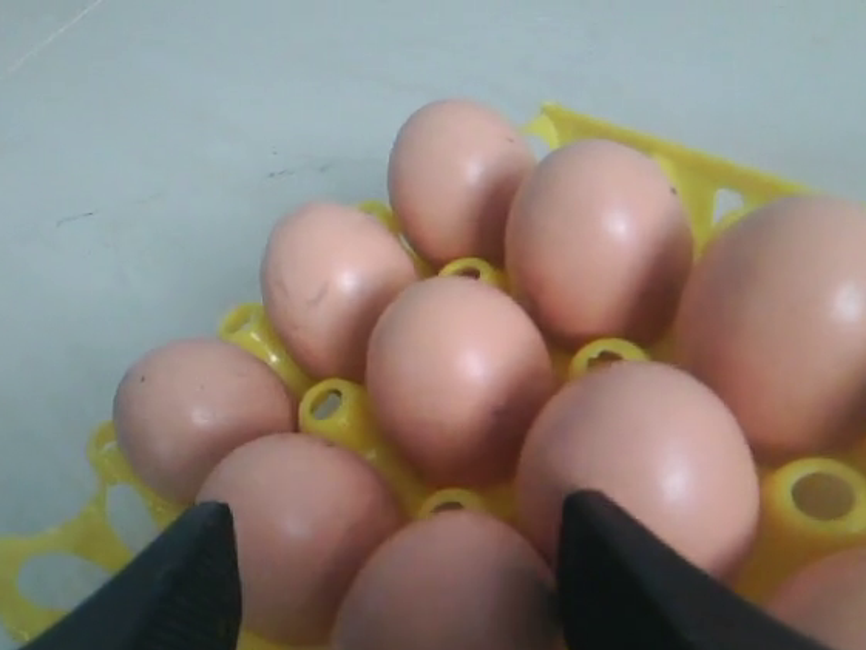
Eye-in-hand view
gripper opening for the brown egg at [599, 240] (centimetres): 3.9
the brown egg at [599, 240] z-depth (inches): 6.2
